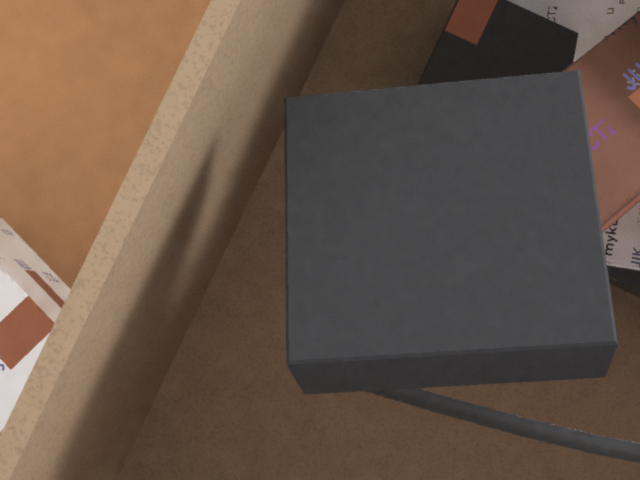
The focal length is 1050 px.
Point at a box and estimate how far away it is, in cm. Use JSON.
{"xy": [444, 237], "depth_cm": 27.1}
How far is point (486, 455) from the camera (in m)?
0.46
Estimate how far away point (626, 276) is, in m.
0.43
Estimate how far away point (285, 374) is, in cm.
46.2
